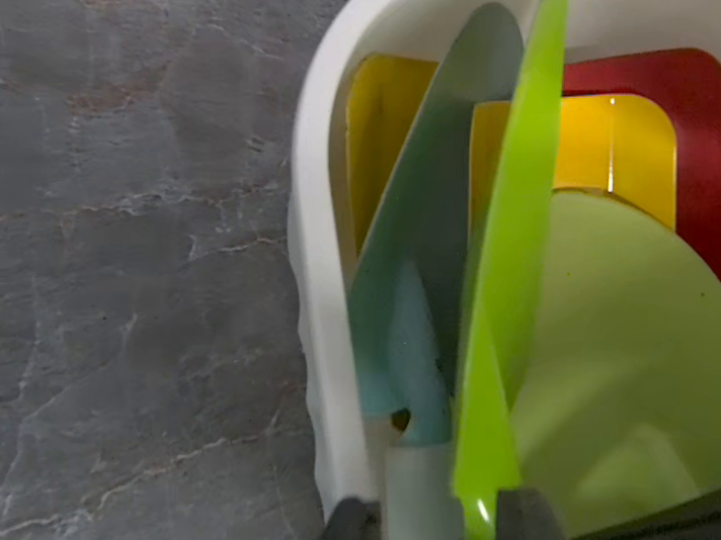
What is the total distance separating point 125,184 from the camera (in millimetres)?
176

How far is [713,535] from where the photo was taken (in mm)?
146

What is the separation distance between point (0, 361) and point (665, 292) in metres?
0.16

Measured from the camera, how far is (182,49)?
7.25 inches

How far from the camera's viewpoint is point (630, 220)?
6.90 inches

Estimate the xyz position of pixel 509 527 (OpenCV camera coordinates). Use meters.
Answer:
(0.019, 0.030, 0.090)

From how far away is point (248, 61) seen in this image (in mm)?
189

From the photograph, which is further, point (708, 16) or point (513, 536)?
point (708, 16)

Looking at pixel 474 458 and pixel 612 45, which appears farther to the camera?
pixel 612 45

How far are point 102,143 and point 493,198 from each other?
105mm

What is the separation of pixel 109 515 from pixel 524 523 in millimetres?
110

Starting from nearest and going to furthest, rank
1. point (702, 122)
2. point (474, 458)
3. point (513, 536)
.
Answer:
1. point (513, 536)
2. point (474, 458)
3. point (702, 122)

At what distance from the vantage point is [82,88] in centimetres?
17.5

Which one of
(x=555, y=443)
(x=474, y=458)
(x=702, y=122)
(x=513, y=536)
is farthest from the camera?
(x=702, y=122)

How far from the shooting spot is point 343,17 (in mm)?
135

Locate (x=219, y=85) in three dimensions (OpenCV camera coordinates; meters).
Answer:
(-0.038, -0.049, 0.186)

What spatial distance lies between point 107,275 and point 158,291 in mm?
12

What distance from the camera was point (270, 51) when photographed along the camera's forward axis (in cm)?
19.2

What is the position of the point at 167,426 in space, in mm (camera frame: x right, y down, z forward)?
(-44, 33, 173)

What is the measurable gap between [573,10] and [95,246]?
0.431 feet

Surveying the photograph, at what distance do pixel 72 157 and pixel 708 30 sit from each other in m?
0.17

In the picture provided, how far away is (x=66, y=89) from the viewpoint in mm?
174
